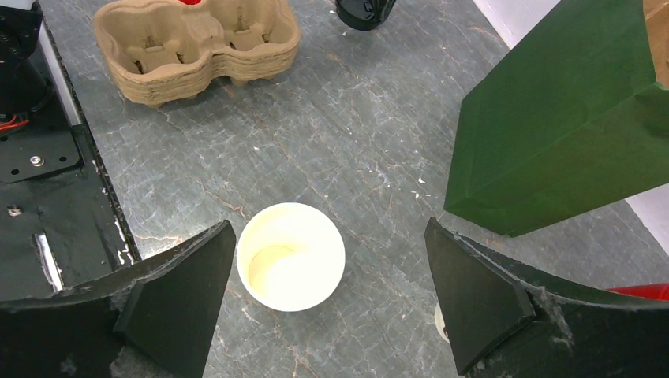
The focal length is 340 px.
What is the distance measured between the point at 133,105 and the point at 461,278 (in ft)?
1.39

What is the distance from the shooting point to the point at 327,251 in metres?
0.32

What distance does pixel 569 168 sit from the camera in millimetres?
325

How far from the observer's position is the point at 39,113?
0.36 meters

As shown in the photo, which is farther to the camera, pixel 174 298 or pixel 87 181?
pixel 87 181

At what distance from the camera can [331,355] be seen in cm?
35.9

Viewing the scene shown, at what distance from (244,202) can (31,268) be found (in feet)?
0.67

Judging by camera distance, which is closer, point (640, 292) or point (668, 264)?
point (640, 292)

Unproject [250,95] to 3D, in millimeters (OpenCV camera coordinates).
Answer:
(-109, -125, 451)

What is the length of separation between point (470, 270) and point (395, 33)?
1.841 ft

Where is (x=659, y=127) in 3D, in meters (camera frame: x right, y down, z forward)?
(0.251, -0.048, 0.259)

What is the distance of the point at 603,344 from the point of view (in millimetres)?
54

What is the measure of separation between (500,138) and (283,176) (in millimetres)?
262

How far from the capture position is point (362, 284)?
1.302 ft

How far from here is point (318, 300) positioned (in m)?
0.27

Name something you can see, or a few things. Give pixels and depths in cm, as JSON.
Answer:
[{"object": "white cup", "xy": [290, 256], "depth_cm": 38.2}]

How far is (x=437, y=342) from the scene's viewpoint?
0.40 metres

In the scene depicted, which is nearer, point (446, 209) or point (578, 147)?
point (578, 147)
